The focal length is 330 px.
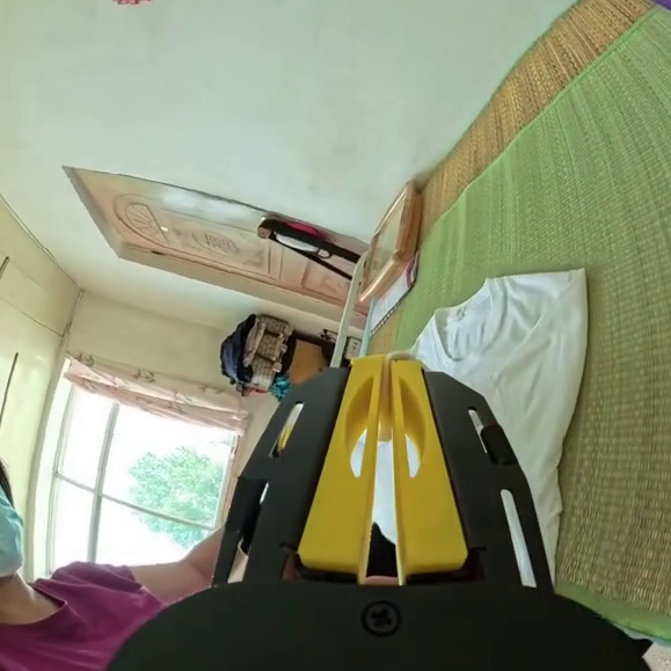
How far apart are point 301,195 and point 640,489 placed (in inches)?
56.32

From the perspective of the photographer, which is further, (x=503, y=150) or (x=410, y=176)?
(x=410, y=176)

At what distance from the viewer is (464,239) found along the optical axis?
683mm

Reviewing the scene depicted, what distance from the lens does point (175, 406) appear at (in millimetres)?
2932

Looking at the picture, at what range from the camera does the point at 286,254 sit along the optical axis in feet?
6.137

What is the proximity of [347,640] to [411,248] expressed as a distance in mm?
1020

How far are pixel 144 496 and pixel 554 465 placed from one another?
12.358ft

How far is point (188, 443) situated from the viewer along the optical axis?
307.0 cm

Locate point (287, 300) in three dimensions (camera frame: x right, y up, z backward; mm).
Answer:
(-349, 255, -2379)

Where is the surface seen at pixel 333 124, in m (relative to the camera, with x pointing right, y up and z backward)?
(-0.028, 0.687, -0.953)

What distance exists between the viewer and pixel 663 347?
185mm

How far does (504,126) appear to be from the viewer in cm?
60.5

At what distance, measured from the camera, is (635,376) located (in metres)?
0.206

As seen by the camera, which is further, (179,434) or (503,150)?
(179,434)

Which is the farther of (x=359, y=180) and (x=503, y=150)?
(x=359, y=180)

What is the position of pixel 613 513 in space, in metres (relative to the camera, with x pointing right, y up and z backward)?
(0.225, -0.143, -0.175)

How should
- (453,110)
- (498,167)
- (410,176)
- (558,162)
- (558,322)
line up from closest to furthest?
(558,322), (558,162), (498,167), (453,110), (410,176)

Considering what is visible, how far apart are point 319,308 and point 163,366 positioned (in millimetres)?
1772

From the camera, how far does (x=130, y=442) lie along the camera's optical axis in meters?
2.980

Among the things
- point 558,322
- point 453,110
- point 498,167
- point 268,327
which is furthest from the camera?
point 268,327

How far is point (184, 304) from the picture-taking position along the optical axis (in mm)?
2825

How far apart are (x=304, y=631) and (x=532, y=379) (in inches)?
15.25

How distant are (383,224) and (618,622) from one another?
4.475 feet
